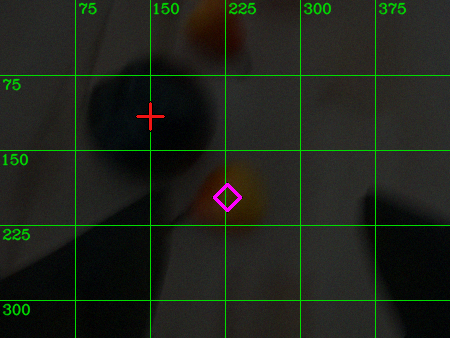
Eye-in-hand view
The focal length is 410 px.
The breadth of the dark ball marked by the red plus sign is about 54 mm.
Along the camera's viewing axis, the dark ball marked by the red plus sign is 165 mm out.
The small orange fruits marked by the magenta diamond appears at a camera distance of 175 mm.
